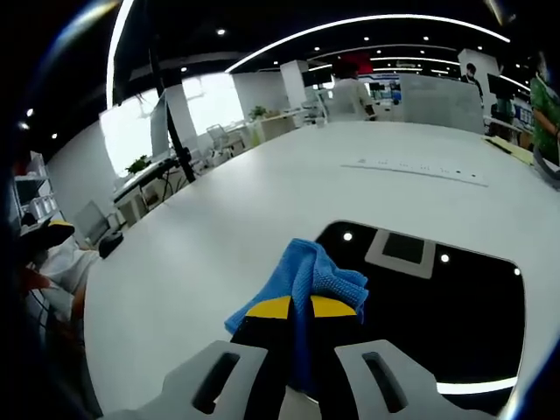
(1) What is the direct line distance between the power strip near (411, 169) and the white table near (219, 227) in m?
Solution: 0.336 m
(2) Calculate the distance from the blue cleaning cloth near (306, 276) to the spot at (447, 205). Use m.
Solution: 0.205 m
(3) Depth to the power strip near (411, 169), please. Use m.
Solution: 0.271 m
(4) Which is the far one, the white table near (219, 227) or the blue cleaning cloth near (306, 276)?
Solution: The white table
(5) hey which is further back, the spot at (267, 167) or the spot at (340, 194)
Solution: The spot at (267, 167)
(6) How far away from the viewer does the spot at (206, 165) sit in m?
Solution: 3.988 m
